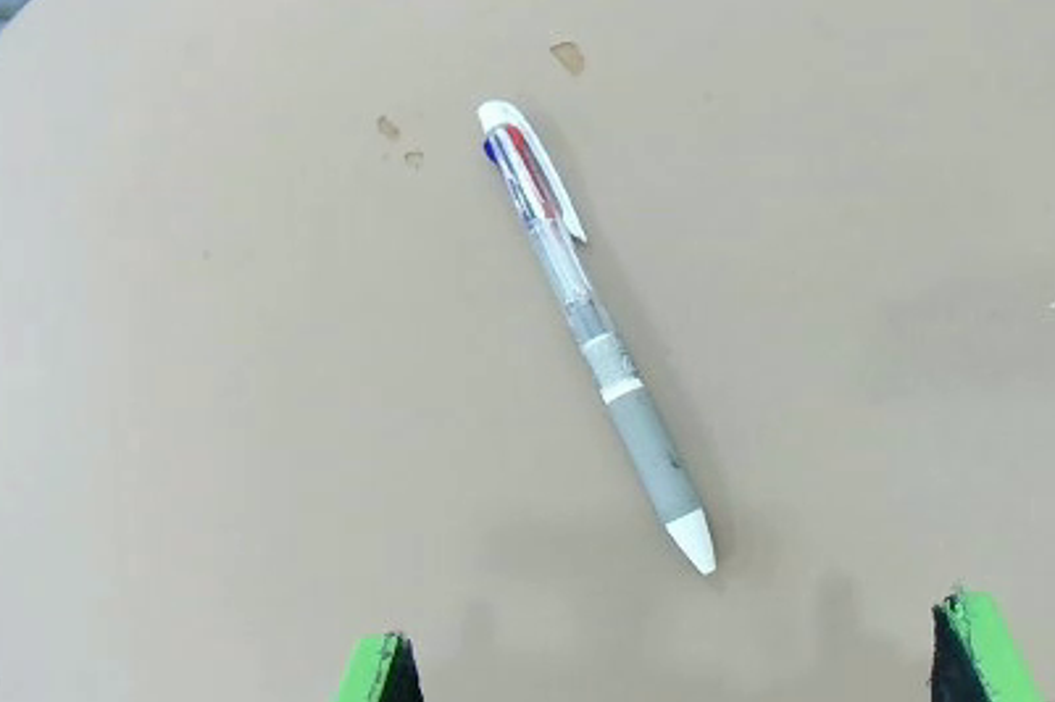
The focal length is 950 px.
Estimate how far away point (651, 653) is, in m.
0.245
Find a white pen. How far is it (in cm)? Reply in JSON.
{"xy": [595, 335], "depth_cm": 24.8}
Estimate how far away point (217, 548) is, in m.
0.269
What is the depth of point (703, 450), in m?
0.248
